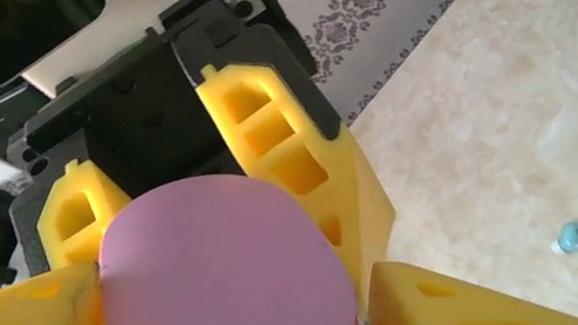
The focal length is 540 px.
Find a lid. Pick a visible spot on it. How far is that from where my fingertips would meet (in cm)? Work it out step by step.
Where the fingertips would meet: pixel (242, 289), depth ≈ 9.3 cm
Lid: pixel (226, 287), depth ≈ 8.4 cm
Forward = object depth − fingertip depth = 8.4 − 9.3 = -0.9 cm
Right of the fingertips ≈ -0.3 cm
Down from the fingertips ≈ -0.4 cm
Straight-line distance = √(forward² + right² + down²) = √((-0.9)² + (-0.3)² + (-0.4)²) = 1.0 cm
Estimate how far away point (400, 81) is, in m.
0.69
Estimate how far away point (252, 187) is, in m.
0.10
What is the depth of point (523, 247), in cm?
44.0
